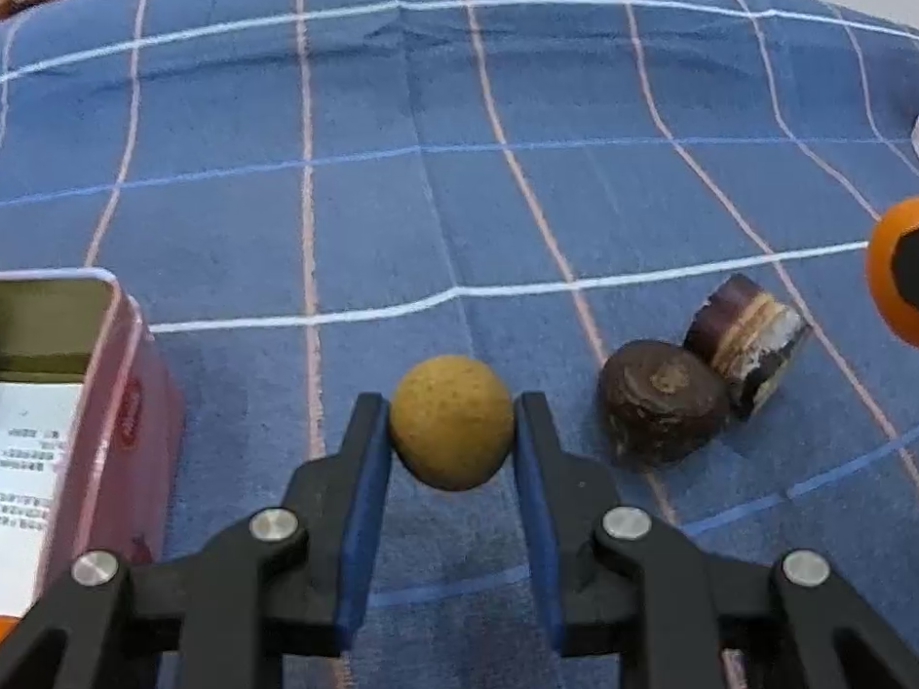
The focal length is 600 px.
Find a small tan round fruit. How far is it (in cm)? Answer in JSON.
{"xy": [453, 419], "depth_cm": 10.7}
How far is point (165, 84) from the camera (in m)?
0.268
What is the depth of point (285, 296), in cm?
19.3
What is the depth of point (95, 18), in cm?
26.8
